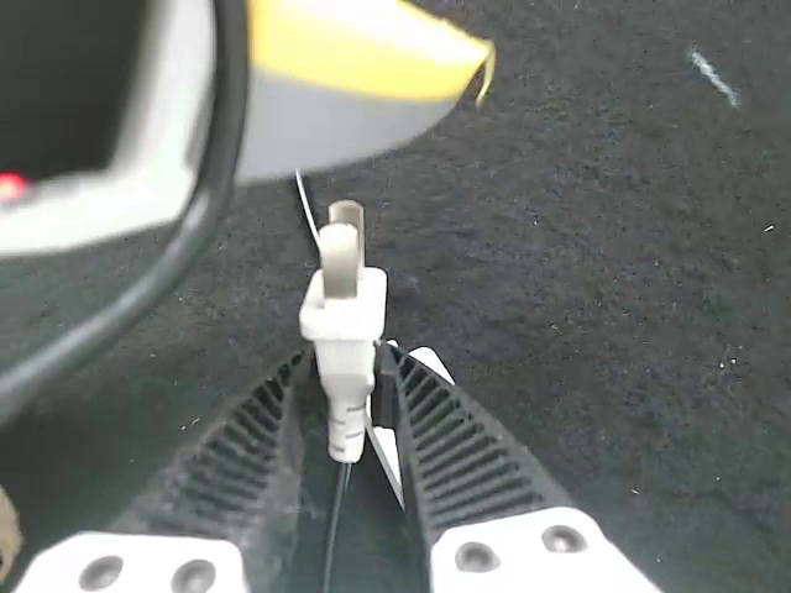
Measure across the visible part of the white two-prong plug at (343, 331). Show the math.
Physical size ≈ 1.7 cm
Endpoints: (300, 324), (379, 337)
Apparent size = sqrt((379 - 300)^2 + (337 - 324)^2) = 80 px
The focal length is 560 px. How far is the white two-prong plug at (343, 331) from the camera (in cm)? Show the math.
Distance = focal length * physical size / apparent size = 560 * 1.7 / 80 = 11.9 cm
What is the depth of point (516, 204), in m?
0.224
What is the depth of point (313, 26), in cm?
6.2
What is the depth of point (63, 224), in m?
0.064
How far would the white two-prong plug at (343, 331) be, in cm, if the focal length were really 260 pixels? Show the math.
Distance = focal length * physical size / apparent size = 260 * 1.7 / 80 = 5.5 cm
